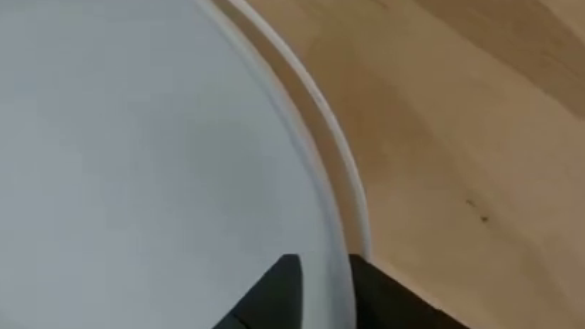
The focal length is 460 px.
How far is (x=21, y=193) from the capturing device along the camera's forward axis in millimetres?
163

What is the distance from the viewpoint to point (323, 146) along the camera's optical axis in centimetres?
16.2

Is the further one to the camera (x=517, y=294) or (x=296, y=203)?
(x=517, y=294)

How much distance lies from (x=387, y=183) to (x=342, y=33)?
0.053 metres

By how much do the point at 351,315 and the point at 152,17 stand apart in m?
0.106

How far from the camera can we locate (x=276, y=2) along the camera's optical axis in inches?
5.96

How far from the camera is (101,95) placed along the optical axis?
0.151 metres

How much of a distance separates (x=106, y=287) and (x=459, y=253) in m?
0.131

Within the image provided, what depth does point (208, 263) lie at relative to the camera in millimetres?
158

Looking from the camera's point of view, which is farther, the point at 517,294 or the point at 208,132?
the point at 517,294

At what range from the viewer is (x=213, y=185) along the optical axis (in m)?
0.152

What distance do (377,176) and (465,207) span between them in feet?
0.109

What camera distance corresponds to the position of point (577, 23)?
0.146m

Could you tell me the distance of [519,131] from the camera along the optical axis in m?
0.156

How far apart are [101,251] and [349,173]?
0.094 metres

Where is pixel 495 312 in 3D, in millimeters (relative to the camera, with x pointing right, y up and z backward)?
(77, -57, -173)

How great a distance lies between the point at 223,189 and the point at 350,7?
7.1 centimetres

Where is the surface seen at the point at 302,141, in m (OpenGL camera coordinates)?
(0.003, 0.007, -0.149)

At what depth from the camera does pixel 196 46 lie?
0.471 ft

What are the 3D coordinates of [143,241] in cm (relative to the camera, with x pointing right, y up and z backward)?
(-5.3, -2.8, -16.2)
